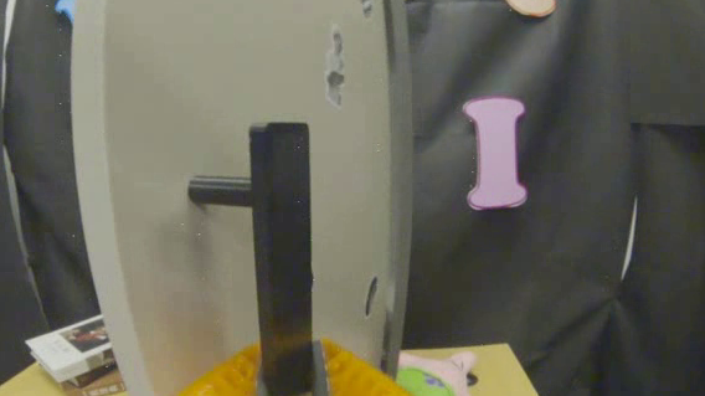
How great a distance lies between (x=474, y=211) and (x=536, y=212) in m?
0.175

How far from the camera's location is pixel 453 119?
0.924 meters

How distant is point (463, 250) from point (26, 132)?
1.272m

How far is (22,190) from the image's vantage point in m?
0.888

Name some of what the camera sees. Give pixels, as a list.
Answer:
- upright door handle (279,258)
- cabinet door (224,109)
- soft toy (440,384)

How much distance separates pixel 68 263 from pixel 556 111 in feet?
4.655

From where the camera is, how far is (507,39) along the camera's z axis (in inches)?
34.40

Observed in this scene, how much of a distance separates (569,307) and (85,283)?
1.396 meters

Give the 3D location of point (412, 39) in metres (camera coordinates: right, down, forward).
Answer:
(0.159, -0.434, 0.891)

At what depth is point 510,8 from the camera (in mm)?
853

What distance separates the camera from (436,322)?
3.379 feet

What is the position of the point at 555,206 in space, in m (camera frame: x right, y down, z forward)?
(0.536, 0.029, 0.950)

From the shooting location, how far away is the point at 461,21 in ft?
2.865

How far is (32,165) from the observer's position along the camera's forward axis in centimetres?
87.1

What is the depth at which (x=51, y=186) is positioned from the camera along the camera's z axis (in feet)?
2.898
